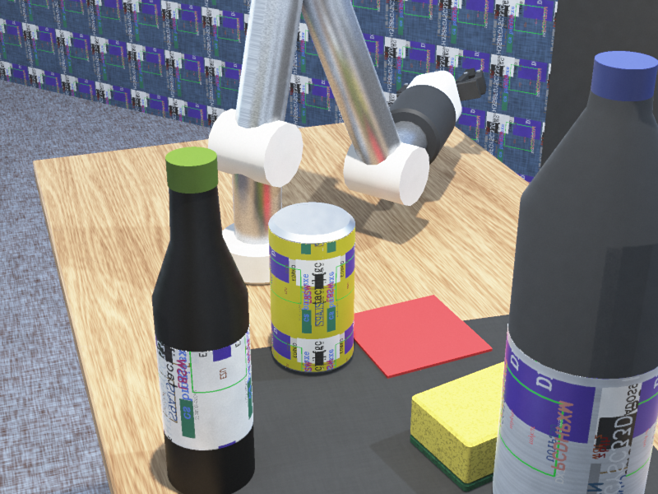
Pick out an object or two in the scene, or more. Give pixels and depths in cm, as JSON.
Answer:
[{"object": "can", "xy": [312, 286], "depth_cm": 76.2}, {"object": "tile", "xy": [414, 336], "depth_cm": 84.7}]

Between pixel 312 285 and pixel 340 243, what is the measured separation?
3.8 cm

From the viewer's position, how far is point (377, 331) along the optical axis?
85.4cm

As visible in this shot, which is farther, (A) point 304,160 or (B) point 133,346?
(A) point 304,160

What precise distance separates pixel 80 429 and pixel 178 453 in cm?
168.9

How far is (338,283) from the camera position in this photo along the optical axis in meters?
0.768

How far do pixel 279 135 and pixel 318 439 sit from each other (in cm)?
28.0

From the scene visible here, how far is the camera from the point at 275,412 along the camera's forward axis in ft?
2.488

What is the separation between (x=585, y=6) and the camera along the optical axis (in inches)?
50.94

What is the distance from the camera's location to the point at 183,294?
0.609 meters

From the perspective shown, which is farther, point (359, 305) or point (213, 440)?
point (359, 305)

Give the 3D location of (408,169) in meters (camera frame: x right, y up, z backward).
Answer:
(0.075, 0.073, -0.958)

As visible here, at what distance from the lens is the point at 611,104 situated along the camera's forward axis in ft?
1.611

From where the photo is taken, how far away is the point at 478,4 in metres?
3.168

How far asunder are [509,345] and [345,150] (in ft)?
2.257

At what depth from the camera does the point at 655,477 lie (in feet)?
2.274

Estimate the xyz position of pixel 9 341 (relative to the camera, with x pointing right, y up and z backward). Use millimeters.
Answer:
(-811, -239, -2588)

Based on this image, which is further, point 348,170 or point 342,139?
point 342,139
